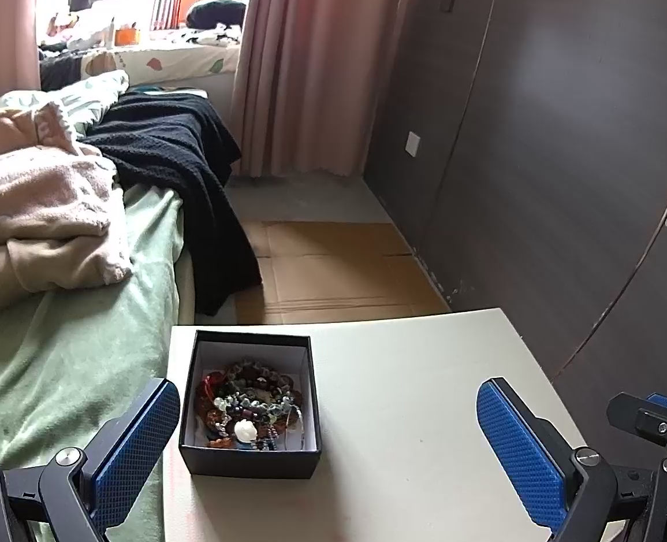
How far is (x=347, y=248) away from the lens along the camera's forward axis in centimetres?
133.4

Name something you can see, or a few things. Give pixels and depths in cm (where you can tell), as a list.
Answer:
- black throw (185,164): 65.1 cm
- green sheet (6,395)
- small black box (250,463): 22.8 cm
- white table (410,453): 29.4 cm
- dark panelled wall (584,135): 60.9 cm

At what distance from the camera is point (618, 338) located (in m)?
0.55

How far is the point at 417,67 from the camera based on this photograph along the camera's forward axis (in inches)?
49.22

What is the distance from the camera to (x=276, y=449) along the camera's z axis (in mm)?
268

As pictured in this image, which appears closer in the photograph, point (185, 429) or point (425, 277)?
point (185, 429)

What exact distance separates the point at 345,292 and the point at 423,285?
0.29m

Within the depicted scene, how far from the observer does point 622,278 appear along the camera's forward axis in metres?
0.55

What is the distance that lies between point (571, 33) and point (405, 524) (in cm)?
99.0

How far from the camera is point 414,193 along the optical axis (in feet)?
4.46

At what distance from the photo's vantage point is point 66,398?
252mm

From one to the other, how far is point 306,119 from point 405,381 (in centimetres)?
140.9

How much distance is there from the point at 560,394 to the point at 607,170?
523mm

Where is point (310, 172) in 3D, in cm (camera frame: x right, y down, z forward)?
(-11.8, -51.0, 179.2)

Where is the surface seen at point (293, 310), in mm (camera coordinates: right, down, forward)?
(-118, 114, 1036)

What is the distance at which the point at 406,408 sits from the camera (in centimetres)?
33.4

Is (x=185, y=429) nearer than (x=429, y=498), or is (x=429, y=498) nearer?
(x=185, y=429)

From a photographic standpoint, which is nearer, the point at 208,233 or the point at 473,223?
the point at 208,233
